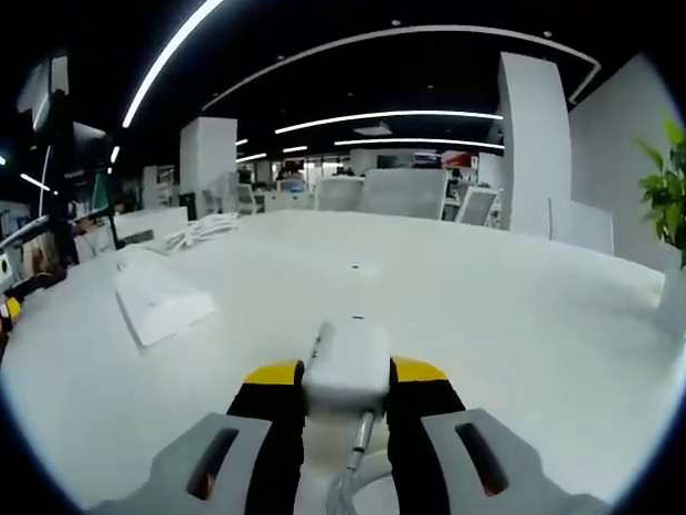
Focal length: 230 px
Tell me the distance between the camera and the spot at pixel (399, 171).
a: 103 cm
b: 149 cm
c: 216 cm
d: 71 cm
a
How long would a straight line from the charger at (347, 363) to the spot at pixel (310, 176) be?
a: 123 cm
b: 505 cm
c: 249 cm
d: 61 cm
b
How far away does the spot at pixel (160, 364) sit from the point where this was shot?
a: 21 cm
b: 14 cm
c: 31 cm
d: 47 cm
b
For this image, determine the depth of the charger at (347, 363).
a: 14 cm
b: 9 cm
b
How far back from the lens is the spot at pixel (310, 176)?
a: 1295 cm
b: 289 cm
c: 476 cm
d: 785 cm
c
